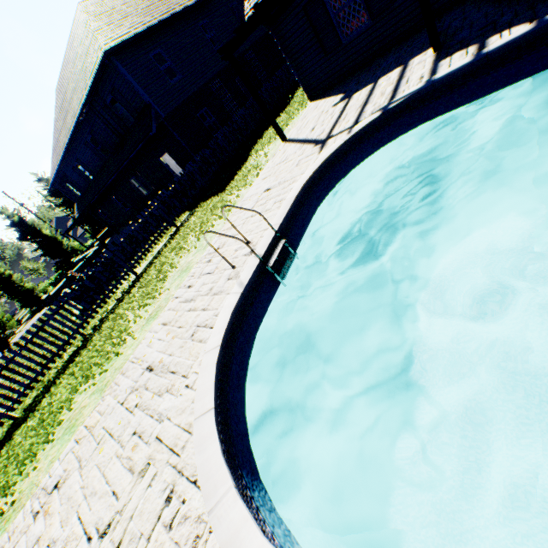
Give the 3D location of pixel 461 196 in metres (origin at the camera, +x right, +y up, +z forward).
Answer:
(4.39, 1.81, 6.41)

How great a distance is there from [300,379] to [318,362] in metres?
0.70

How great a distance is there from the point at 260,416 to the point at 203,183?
11343 millimetres

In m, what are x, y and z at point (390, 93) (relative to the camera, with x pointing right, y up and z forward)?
(2.70, 4.19, 6.37)

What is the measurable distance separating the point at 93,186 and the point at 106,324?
66.2 ft

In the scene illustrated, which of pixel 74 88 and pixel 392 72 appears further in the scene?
pixel 74 88

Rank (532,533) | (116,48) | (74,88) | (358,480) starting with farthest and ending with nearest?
(74,88) → (116,48) → (358,480) → (532,533)

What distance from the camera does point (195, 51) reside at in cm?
1694

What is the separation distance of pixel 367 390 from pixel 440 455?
135cm

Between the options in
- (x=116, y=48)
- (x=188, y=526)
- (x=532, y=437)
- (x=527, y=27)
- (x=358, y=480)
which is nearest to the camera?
(x=188, y=526)

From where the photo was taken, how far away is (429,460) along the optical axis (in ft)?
12.2

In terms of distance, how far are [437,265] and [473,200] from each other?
1.89 metres

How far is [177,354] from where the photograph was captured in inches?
179

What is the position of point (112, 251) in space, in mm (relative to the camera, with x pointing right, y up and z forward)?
(-5835, 820, 9906)

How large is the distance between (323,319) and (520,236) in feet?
12.9

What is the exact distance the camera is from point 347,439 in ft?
14.8

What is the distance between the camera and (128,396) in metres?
4.66

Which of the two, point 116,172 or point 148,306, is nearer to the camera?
point 148,306

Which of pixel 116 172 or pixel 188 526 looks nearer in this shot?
pixel 188 526

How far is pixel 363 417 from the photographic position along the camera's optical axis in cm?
459

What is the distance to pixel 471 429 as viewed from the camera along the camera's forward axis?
366 cm

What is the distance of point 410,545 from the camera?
3.32 metres

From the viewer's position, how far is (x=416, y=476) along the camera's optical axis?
3.70 m
